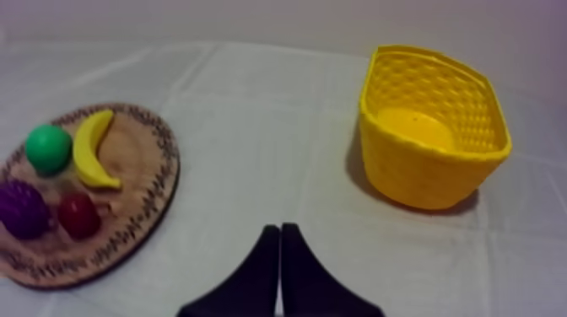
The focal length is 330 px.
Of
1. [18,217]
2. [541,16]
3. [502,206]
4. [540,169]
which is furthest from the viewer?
[541,16]

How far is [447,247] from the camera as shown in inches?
12.77

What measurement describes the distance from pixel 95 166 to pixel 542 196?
1.996ft

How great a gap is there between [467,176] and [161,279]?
0.32 meters

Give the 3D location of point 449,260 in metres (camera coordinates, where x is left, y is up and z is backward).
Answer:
(-0.168, -0.109, -0.312)

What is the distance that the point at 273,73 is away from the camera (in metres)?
0.54

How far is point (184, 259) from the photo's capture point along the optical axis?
300mm

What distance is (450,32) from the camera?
0.55 m

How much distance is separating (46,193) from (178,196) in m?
0.19

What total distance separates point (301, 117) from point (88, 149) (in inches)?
11.59

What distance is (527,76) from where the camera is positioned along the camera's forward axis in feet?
1.83

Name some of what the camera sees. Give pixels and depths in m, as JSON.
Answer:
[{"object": "grapes", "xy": [22, 210], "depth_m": 0.269}]

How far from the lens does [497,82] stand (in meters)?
0.58

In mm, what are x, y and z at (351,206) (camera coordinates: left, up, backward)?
(-65, -53, -359)

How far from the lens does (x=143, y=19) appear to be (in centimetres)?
61.3

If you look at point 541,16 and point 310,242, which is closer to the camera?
point 310,242

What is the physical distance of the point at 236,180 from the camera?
375mm

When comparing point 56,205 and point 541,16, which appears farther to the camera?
point 541,16
